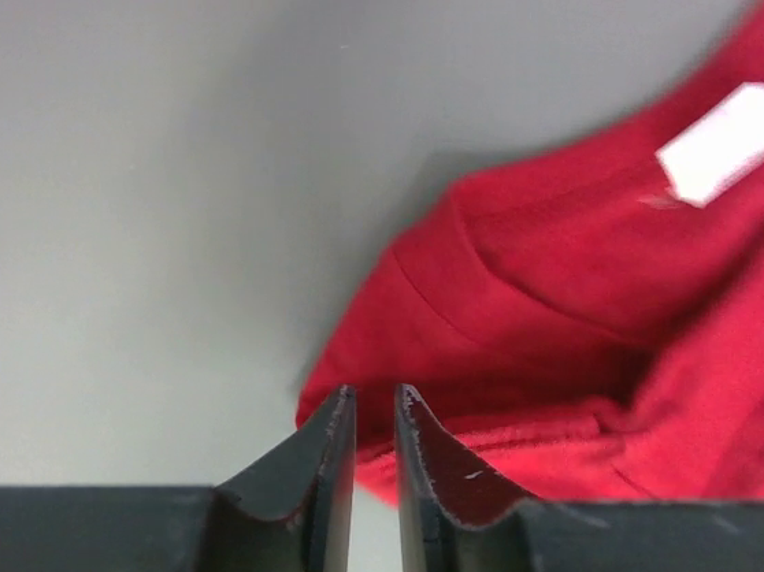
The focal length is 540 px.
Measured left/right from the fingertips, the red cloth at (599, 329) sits 0.067 m to the right.
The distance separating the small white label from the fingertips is 0.119 m.
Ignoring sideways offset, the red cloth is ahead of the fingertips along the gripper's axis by 0.021 m.
